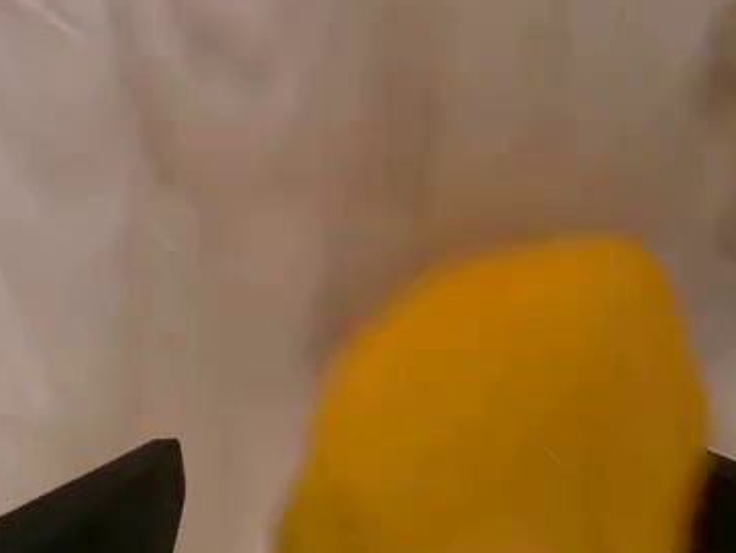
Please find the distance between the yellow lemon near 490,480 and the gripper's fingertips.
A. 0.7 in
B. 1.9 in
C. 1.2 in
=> C
